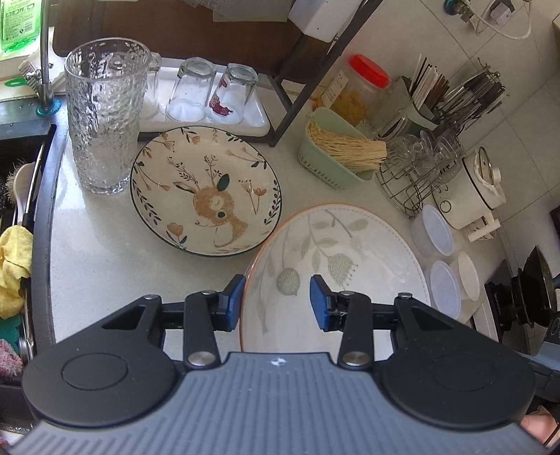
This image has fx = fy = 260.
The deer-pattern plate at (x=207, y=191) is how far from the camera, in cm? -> The camera sees the deer-pattern plate at (x=207, y=191) at a depth of 30.9 cm.
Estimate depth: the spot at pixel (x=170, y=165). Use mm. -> Measured from the camera, the spot at pixel (x=170, y=165) is 301 mm away.
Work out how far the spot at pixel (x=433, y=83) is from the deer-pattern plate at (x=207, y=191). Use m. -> The distance of the spot at pixel (x=433, y=83) from the deer-pattern plate at (x=207, y=191) is about 0.490 m.
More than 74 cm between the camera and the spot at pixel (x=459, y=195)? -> no
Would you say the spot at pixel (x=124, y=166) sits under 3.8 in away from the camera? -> no
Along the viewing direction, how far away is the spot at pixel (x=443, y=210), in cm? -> The z-distance from the camera to the spot at pixel (x=443, y=210) is 59.8 cm.
